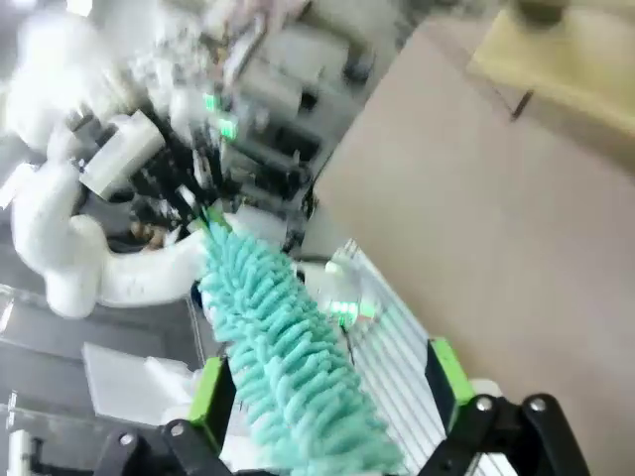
Query: Compute the depth of the spot at x=247, y=128 in camera coordinates.
Result: ~79.6 inches
Query: For this photo, is the spot at x=272, y=149 or the spot at x=129, y=388 closer to the camera?
Result: The spot at x=129, y=388
Query: what depth is the spot at x=416, y=457 at
Result: ~25.2 inches
Query: Quick one: depth of the spot at x=398, y=350?
Result: ~30.2 inches
Query: Can you tell me whether the spot at x=581, y=282 or the spot at x=74, y=377 is closer to the camera?
Result: The spot at x=581, y=282
